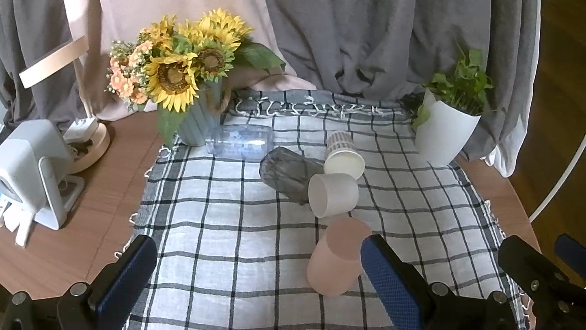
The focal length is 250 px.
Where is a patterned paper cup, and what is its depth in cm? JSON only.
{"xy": [342, 155], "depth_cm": 41.4}
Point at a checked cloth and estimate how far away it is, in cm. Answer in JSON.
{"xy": [228, 256], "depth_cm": 35.4}
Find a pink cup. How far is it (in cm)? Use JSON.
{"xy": [337, 261], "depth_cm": 24.5}
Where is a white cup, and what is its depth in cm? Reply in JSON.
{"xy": [333, 195], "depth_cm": 35.5}
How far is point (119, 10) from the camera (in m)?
0.419
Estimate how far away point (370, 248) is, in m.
0.102
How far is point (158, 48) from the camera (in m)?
0.337
